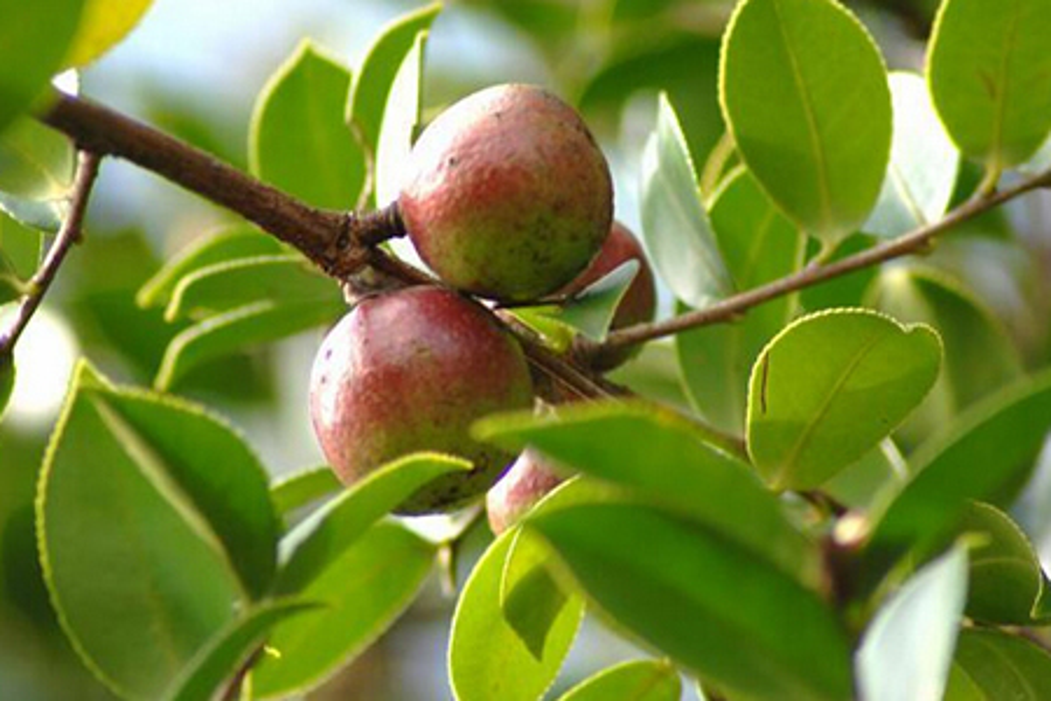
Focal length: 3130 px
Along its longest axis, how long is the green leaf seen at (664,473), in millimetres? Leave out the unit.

45

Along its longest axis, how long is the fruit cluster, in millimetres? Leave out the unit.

67

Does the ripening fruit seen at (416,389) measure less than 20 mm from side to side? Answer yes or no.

No.

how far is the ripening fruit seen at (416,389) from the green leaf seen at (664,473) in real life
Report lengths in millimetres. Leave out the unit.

88

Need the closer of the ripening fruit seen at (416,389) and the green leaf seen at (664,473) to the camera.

green leaf

